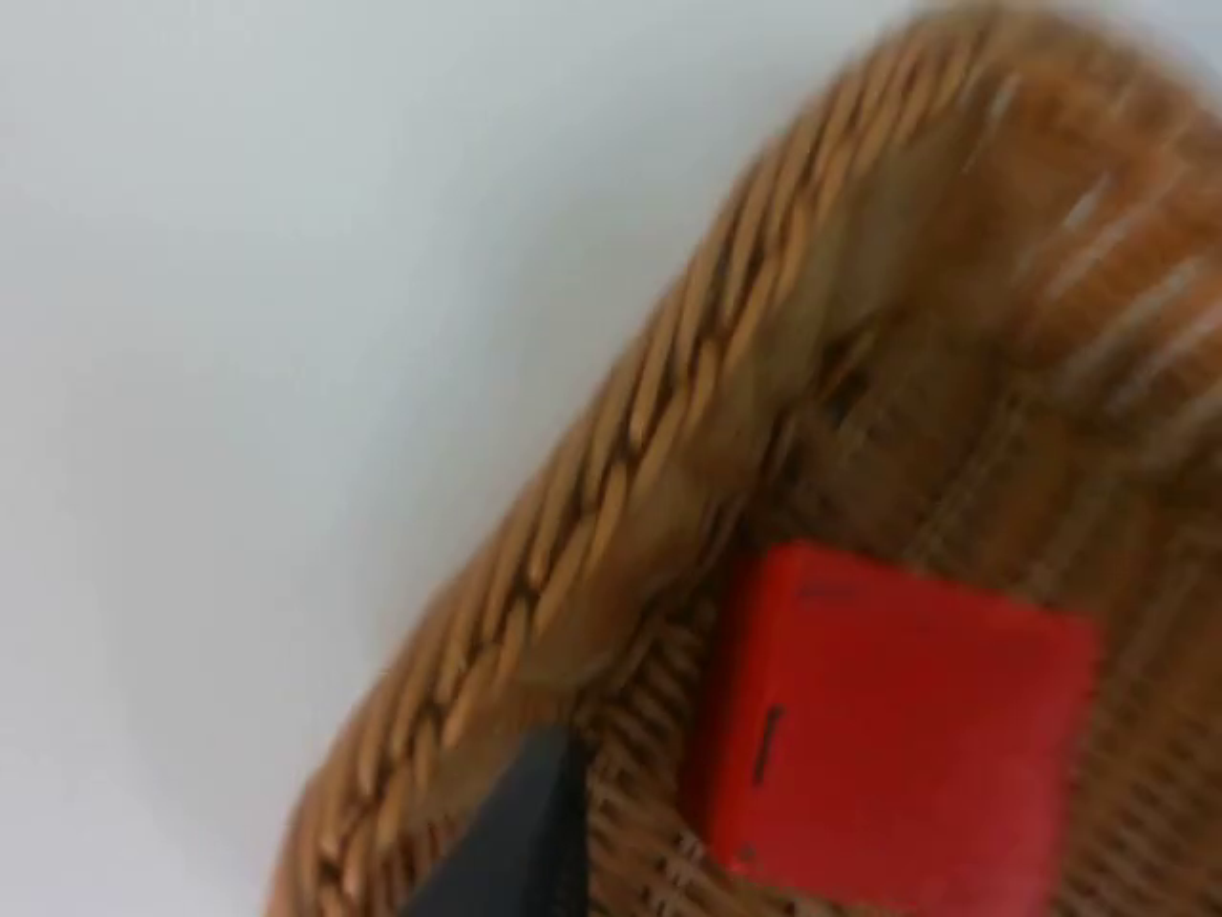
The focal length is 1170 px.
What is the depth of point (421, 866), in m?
0.182
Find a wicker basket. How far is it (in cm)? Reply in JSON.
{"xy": [930, 354], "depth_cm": 23.2}
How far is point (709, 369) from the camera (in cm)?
17.5
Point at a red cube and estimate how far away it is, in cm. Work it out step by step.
Location: (881, 759)
Edge pixels: (705, 697), (1068, 779)
Size in the image = sqrt((1068 - 705)^2 + (779 - 697)^2) = 372 px
Physical size ≈ 6.0 cm
Distance = focal length * physical size / size in the image = 1170 * 6.0 / 372 = 18.9 cm
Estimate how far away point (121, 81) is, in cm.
22.8
